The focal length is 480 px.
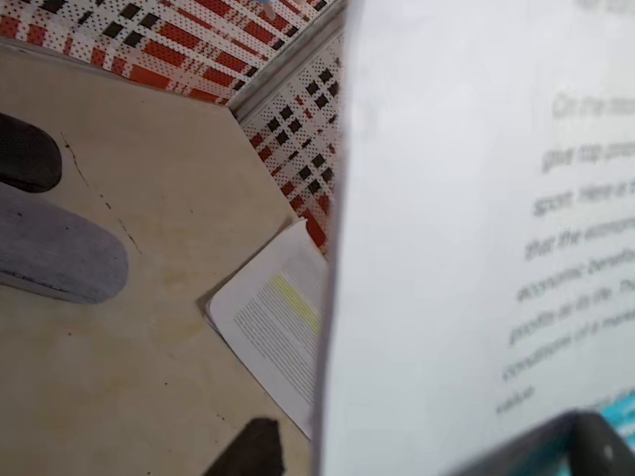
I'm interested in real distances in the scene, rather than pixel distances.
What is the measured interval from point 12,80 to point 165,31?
9.57 inches

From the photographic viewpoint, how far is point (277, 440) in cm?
9.4

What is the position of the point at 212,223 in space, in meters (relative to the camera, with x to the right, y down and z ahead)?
(-0.126, -0.021, 0.665)

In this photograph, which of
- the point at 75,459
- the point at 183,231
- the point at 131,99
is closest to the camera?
the point at 75,459

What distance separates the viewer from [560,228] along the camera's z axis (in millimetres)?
63

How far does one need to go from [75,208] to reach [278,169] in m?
0.477

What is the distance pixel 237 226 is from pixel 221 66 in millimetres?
303

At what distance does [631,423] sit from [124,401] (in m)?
0.413

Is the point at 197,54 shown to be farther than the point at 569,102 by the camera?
Yes

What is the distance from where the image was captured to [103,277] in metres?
0.451

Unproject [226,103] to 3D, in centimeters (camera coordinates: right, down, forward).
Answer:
(-16.2, -24.1, 94.1)

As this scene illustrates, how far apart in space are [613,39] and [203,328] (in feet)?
1.718

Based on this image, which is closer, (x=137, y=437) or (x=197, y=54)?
(x=137, y=437)

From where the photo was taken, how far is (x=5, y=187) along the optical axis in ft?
1.390

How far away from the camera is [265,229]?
75.9 cm

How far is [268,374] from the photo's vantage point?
0.577 meters

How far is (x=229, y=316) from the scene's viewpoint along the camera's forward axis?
584 mm

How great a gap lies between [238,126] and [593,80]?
0.864 meters

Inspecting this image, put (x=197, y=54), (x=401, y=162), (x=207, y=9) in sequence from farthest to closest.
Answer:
(x=197, y=54) > (x=207, y=9) > (x=401, y=162)

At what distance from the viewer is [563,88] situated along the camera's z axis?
0.175 ft

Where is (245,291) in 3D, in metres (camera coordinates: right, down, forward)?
(-0.078, 0.056, 0.631)

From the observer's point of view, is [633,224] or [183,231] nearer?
[633,224]

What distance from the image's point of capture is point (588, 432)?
0.245ft
